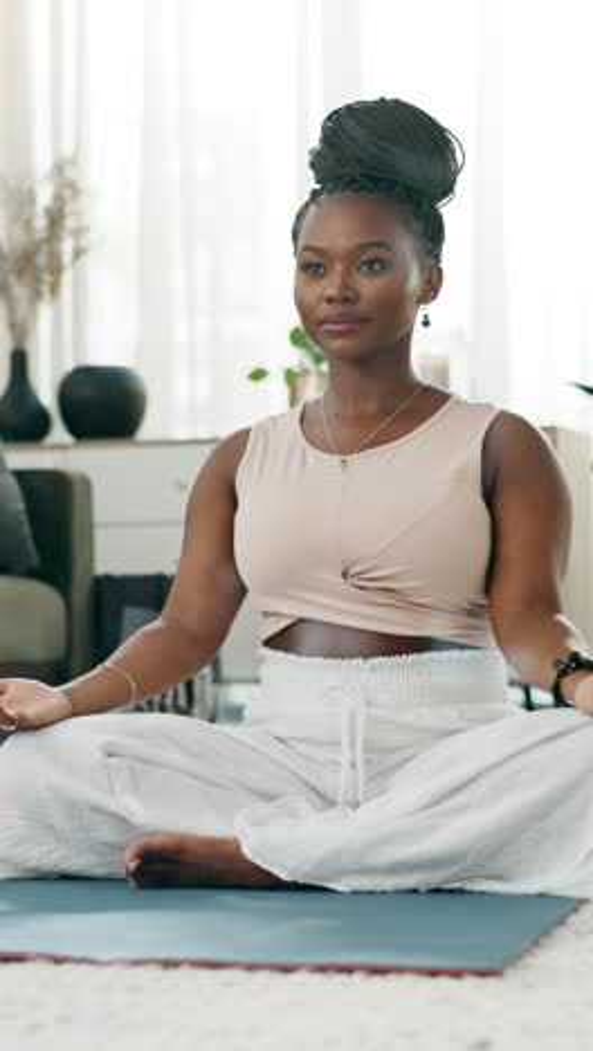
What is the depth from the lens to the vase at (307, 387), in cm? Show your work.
Edge pixels: (287, 387), (325, 387)
Actual span across the view ~ 9.0 cm
Span in pixels = 325 - 287 = 38 px
Focal length ~ 1910 px
Distance from the camera = focal length * actual span / span in pixels = 1910 * 9.0 / 38 = 452.4 cm
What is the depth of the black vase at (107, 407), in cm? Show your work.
Edge pixels: (57, 403), (146, 403)
Actual span across the view ~ 21.7 cm
Span in pixels = 146 - 57 = 89 px
Distance from the camera = focal length * actual span / span in pixels = 1910 * 21.7 / 89 = 465.7 cm
